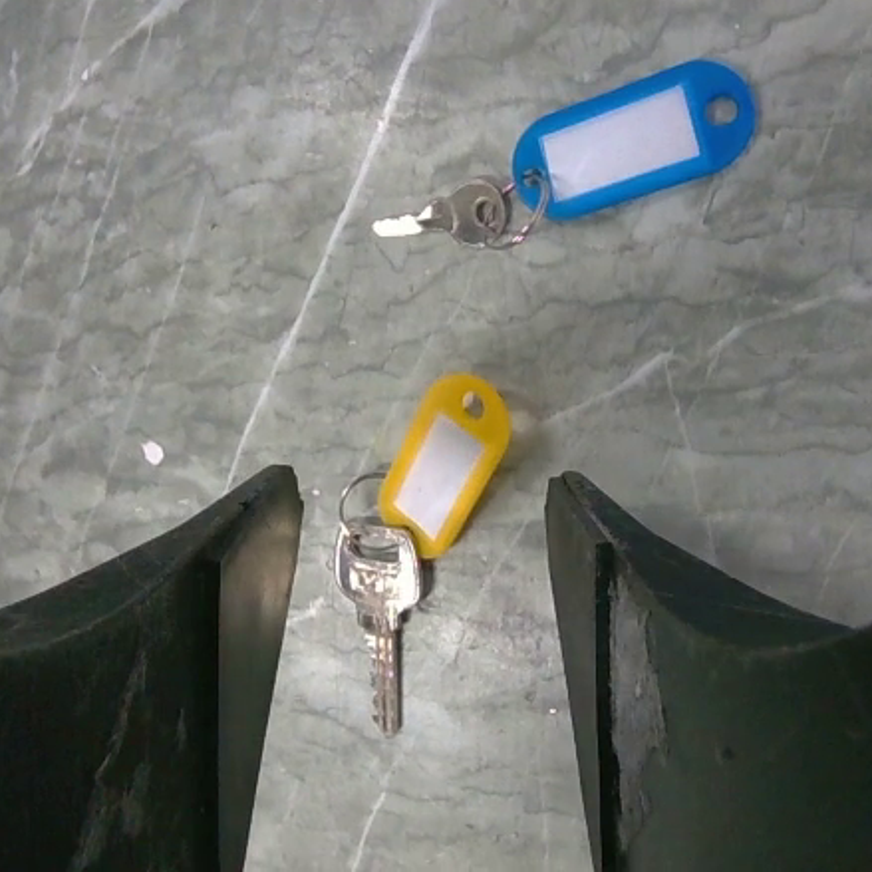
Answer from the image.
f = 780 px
**Suppose you tipped the photo onto its side so its top edge faced right. Which of the yellow key tag at <447, 459> or the blue plastic tag at <664, 132> would sit nearer the left edge?**
The yellow key tag

**Suppose the camera were aimed squarely at the blue plastic tag at <664, 132>. Which way, left or right, should it pan to center the yellow key tag at <447, 459>?**
Left

**The arm nudges the yellow key tag at <447, 459> directly toward the blue plastic tag at <664, 132>. In which image direction does the yellow key tag at <447, 459> move, left or right?**
Right

